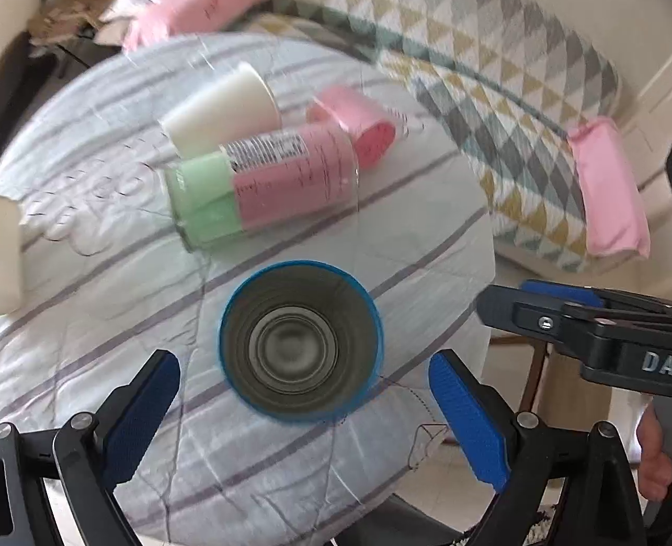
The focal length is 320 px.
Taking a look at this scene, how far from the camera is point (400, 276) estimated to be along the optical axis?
25.8cm

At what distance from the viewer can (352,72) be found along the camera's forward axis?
1.101 ft

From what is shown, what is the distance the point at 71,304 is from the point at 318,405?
0.699 feet

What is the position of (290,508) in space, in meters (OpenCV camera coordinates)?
(-0.027, 0.167, 0.182)

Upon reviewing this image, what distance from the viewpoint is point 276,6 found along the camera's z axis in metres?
0.893

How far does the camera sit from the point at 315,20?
0.932 m

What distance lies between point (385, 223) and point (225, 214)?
136 millimetres

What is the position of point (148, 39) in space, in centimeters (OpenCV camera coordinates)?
(-47.4, -61.6, 57.0)

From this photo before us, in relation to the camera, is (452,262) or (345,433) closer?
(345,433)

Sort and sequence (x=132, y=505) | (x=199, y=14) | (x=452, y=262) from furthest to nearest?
(x=199, y=14), (x=452, y=262), (x=132, y=505)

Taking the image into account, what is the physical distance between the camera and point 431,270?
0.267 meters

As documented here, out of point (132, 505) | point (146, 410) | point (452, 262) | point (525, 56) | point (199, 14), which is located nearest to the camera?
point (146, 410)

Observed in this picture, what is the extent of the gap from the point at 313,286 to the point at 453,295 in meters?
0.172

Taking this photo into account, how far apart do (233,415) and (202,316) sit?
0.241ft

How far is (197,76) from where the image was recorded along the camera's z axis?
28.8cm

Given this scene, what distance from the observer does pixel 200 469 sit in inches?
6.99

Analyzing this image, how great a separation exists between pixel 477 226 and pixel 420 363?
0.149 metres

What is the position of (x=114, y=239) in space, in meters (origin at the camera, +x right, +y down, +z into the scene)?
(-0.178, -0.026, 0.215)

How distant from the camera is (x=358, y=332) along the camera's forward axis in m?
0.132

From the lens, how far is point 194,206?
0.597 feet

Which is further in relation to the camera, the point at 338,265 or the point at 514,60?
the point at 514,60

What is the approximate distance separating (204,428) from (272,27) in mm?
1169

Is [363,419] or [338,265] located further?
[338,265]
